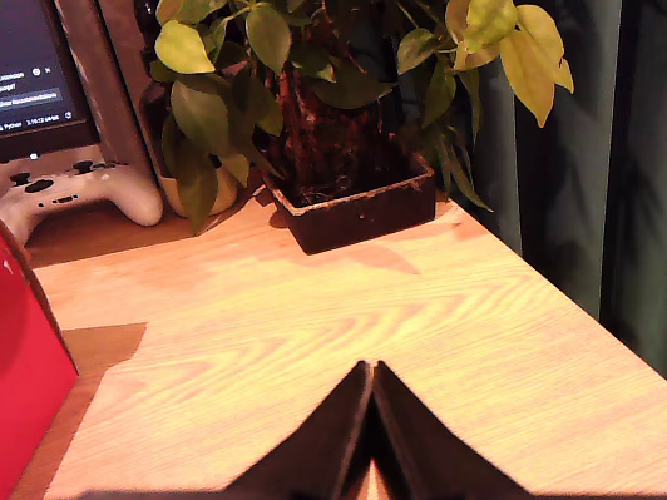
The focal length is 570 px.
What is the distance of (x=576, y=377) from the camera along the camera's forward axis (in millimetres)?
297

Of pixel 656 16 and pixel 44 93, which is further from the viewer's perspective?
pixel 656 16

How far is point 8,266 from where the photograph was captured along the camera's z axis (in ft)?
1.011

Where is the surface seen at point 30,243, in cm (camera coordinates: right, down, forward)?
(-28.2, -0.6, 55.1)

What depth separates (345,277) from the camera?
16.41 inches

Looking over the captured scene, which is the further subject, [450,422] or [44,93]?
[44,93]

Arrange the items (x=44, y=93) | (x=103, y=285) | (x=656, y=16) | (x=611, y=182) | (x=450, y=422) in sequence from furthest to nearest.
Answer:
(x=611, y=182) → (x=656, y=16) → (x=103, y=285) → (x=44, y=93) → (x=450, y=422)

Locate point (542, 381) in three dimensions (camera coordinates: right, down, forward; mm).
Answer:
(111, 70, 299)

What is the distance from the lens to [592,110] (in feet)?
1.899

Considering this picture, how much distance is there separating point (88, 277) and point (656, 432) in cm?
41.6

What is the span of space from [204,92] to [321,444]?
0.353 meters

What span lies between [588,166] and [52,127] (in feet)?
1.676

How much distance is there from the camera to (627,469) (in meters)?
0.248

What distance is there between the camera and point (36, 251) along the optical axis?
0.536 meters

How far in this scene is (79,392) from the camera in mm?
353

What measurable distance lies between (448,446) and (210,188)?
0.442 meters

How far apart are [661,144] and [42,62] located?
23.78 inches

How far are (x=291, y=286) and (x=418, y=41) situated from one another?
192mm

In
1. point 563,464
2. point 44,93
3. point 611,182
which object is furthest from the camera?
point 611,182

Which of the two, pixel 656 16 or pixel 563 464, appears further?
pixel 656 16

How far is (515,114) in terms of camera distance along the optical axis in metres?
0.587

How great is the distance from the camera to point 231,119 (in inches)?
16.70

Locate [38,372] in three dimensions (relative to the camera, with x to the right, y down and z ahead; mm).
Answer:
(-163, 68, 326)
